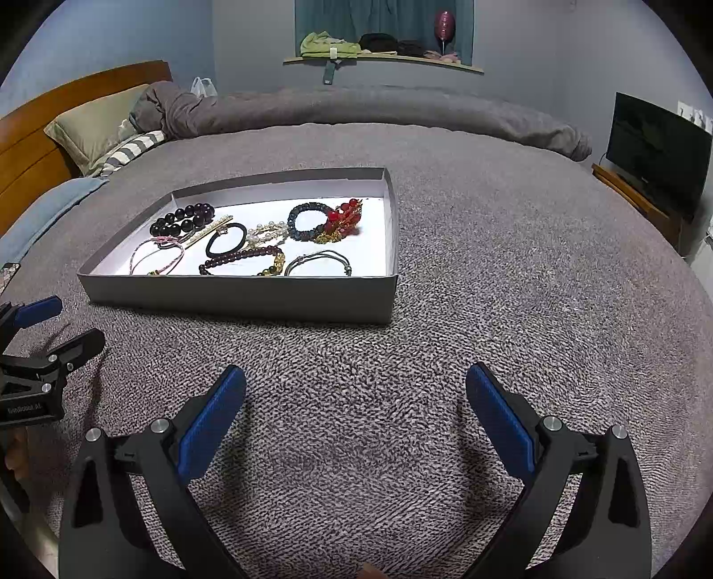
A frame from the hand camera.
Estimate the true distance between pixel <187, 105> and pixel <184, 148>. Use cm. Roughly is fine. 32
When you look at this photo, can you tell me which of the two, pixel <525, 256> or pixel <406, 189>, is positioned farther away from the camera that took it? pixel <406, 189>
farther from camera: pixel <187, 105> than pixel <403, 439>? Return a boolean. True
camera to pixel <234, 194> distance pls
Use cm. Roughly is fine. 30
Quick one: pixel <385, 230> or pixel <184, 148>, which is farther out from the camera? pixel <184, 148>
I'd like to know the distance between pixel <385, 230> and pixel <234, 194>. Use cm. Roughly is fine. 20
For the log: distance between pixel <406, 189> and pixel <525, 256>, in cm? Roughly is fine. 17
